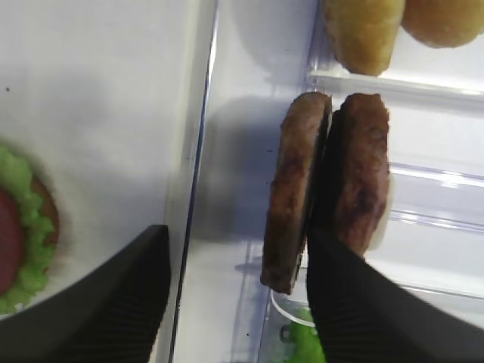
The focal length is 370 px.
Input: does the tomato slice located at (12, 237) fall within 0.2 m of gripper tips
(1) Yes (2) No
Output: 1
